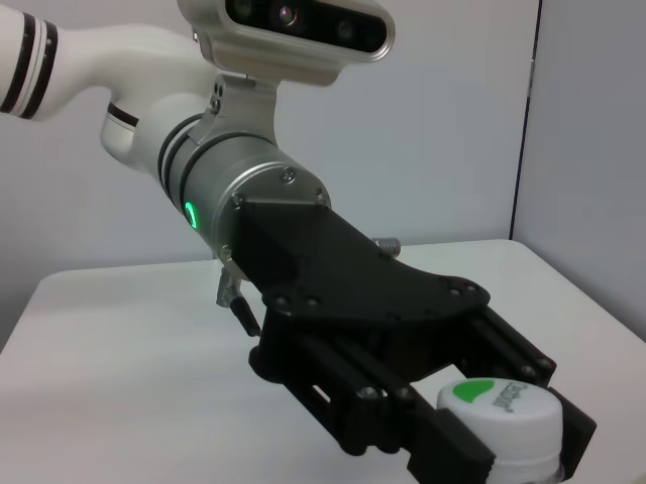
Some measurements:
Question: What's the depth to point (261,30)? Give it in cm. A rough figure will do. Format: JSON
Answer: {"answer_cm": 25}

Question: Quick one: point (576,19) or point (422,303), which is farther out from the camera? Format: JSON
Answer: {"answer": "point (576,19)"}

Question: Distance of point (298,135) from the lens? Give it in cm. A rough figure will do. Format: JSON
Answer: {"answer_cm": 73}

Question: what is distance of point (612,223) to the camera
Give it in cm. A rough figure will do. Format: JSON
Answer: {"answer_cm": 66}

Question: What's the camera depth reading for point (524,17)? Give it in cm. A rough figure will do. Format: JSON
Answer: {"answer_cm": 74}

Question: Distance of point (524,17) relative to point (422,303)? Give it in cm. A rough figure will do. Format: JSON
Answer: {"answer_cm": 65}

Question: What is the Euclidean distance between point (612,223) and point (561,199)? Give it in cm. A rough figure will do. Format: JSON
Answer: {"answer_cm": 9}

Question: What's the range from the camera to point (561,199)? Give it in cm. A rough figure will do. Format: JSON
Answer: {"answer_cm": 74}

